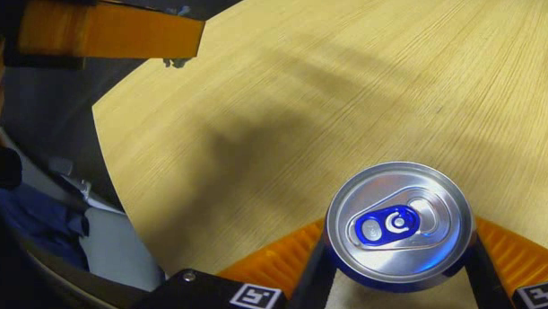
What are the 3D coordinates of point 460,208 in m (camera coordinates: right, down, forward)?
(0.075, 0.030, 0.101)

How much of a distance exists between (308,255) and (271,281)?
0.082ft

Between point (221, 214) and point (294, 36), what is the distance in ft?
0.870

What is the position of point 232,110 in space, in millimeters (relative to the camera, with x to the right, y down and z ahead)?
(-47, -52, 313)

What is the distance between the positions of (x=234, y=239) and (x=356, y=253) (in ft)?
0.480

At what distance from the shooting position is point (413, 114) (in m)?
0.228

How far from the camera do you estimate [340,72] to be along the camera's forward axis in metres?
0.286

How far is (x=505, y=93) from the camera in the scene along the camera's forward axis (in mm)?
200

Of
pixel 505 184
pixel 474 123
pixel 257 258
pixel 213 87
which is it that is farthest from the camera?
pixel 213 87

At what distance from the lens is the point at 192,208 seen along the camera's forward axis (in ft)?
0.883

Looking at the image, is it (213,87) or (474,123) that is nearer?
(474,123)

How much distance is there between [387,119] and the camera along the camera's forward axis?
0.236m

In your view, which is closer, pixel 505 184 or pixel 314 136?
pixel 505 184

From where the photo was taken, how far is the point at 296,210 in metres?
0.227

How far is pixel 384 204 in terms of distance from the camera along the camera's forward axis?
0.116 meters

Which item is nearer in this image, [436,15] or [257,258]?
[257,258]

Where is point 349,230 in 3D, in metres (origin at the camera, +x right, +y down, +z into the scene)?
(0.030, 0.038, 0.118)

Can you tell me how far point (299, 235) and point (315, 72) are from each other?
0.719ft

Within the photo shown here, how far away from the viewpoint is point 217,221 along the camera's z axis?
252 mm

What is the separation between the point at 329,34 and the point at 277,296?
34.0 cm

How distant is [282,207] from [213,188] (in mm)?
75

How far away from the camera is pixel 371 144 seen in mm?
231

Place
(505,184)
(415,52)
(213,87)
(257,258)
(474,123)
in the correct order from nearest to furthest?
(257,258) < (505,184) < (474,123) < (415,52) < (213,87)
